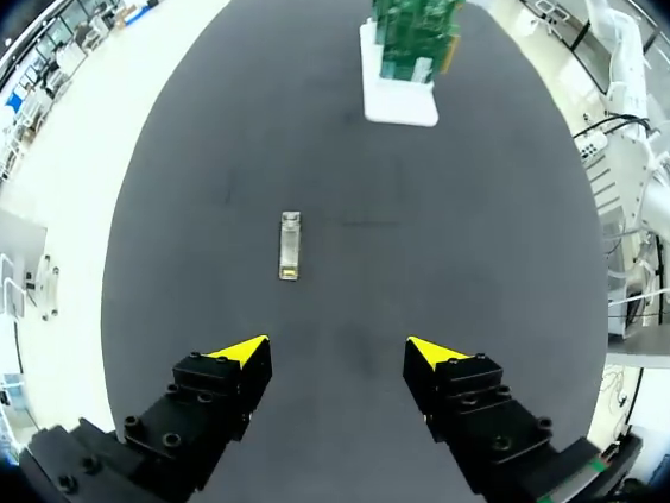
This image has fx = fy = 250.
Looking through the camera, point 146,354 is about 19.0 cm away.
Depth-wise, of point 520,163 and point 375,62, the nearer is point 520,163.
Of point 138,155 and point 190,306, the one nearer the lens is point 190,306.
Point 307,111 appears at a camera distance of 24.6 cm.
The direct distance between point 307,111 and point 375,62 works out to 13.0 cm.
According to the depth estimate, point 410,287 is 20.1 cm from the camera.
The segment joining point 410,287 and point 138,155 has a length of 37.4 cm.
